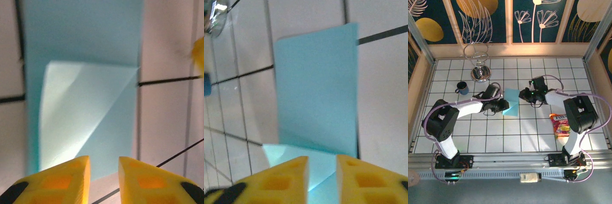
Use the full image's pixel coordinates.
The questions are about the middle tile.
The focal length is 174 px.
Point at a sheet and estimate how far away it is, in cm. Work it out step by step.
Position in the image: (318, 90)
Edges: (315, 31), (316, 149)
Apparent size = √((316 - 315)² + (149 - 31)²) = 118 px
Physical size ≈ 10.6 cm
Depth = focal length · physical size / apparent size = 174 · 10.6 / 118 = 15.6 cm
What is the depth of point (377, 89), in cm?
11.5
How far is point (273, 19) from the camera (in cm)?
18.4
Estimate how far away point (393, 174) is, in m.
0.068
